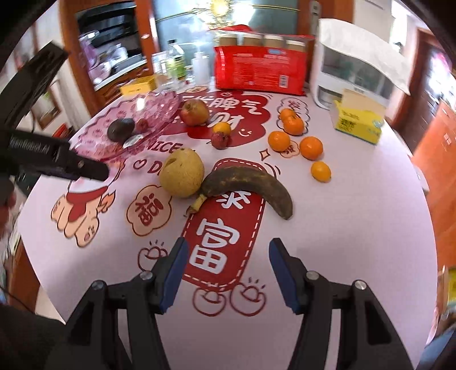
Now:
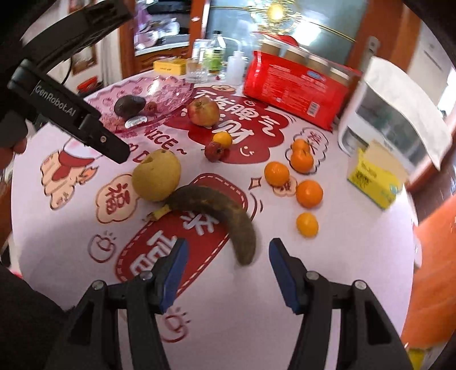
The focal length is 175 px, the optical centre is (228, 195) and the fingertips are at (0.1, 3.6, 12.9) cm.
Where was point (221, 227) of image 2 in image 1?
[255, 196]
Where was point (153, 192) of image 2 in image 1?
[186, 188]
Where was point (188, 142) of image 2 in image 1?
[192, 141]
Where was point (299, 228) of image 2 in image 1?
[315, 177]
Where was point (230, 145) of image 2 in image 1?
[229, 131]
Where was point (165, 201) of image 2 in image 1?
[197, 193]
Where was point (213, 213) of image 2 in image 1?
[244, 187]
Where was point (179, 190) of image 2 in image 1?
[206, 179]
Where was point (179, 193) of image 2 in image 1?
[209, 180]
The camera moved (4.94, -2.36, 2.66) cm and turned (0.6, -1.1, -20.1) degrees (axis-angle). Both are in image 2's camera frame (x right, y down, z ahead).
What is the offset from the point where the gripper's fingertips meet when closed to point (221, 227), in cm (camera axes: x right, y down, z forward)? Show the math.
Match in image 1: (255, 196)
Lens distortion: small
Without the rotation = (255, 196) rotated by (-0.6, 1.1, 20.1) degrees = (256, 208)
Parallax in x = 256 - 221 = 35 px
Pixels from centre = 256 - 228 = 28 px
Depth = (focal length × move right - pixels from centre × move ahead) / parallax = (175 × 4.94 - 28 × 2.66) / 35 = (864.5 - 74.48) / 35 = 790.02 / 35 = 22.6 cm
Right of the camera = (x - centre x) × depth / focal length = (221 - 228) × 22.6 / 175 = -0.9 cm
Down from the camera = (y - centre y) × depth / focal length = (227 - 195) × 22.6 / 175 = 4.1 cm
Offset = (right, down, depth) - fingertips = (-0.9, 4.1, 22.6) - (0.1, 3.6, 12.9) = (-1.0, 0.5, 9.7) cm
Between the fingers? no
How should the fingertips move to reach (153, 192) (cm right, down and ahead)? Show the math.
Match in image 1: (186, 188)
Lens distortion: too large to triangulate
Depth ≈ 19.8 cm
Right of the camera ≈ -9.1 cm
Down from the camera ≈ -0.4 cm
Offset = (right, down, depth) - fingertips = (-9.1, -0.4, 19.8) - (0.1, 3.6, 12.9) = (-9.2, -4.0, 6.9) cm
Between the fingers? no
